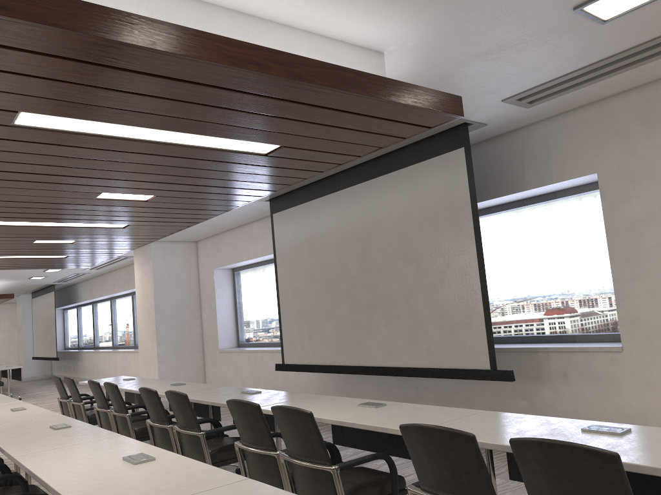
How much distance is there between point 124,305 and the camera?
1508 centimetres

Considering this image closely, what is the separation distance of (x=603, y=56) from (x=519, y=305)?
2.70 metres

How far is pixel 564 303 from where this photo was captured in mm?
5397

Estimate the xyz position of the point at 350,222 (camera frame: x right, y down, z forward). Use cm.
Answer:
(22, -28, 621)

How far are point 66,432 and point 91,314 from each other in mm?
14866

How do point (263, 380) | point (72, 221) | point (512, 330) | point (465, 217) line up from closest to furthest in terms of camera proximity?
point (465, 217)
point (72, 221)
point (512, 330)
point (263, 380)

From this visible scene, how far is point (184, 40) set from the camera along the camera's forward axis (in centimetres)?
229

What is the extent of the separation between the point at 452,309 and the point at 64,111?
3.55 meters

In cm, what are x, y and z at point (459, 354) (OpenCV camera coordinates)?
(114, 94, 504)

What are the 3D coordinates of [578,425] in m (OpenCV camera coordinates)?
(1.14, 0.82, 2.63)

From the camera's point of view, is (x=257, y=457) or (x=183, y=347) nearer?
(x=257, y=457)

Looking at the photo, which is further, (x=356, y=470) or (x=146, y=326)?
(x=146, y=326)

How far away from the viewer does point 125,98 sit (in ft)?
8.71

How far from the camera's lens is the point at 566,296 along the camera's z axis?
538 centimetres

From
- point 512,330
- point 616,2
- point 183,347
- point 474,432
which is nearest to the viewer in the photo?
point 474,432

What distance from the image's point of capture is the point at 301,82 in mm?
2651

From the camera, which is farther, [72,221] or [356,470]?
[72,221]

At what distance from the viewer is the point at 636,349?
14.7 ft

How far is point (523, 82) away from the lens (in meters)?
4.15

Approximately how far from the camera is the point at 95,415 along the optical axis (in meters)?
6.49

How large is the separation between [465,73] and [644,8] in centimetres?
109

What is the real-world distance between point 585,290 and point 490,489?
12.0ft

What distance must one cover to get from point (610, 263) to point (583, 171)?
0.80m
